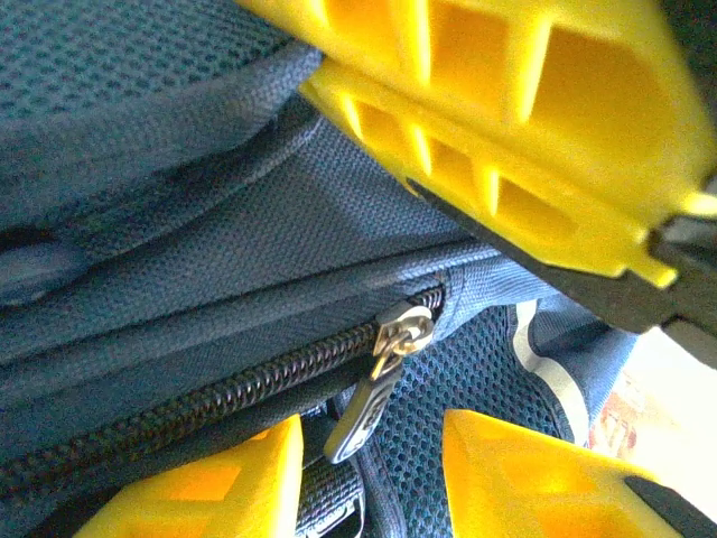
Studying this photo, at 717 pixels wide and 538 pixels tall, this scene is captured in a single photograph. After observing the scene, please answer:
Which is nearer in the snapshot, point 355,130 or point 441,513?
point 355,130

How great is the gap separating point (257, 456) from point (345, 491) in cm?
2.8

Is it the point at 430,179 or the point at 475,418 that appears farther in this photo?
the point at 475,418

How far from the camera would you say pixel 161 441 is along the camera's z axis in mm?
65

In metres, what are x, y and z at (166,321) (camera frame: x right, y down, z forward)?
(-0.029, 0.007, 0.063)

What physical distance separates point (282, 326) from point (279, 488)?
0.96 inches

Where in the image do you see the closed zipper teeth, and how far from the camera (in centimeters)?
(202,404), 6.7 centimeters

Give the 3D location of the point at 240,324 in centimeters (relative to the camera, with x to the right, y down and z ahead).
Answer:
(-1.9, 0.8, 6.8)

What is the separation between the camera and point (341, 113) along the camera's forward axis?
0.202 ft

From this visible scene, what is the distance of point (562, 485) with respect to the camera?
2.61 inches

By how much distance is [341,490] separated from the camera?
8.8cm

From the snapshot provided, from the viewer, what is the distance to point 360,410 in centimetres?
8.2

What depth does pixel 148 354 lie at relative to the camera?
0.062 metres

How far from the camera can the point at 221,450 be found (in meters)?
0.072

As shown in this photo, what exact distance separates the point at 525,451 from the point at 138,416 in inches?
2.36

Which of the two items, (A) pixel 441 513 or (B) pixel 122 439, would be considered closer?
(B) pixel 122 439

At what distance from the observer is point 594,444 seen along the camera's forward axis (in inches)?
10.51
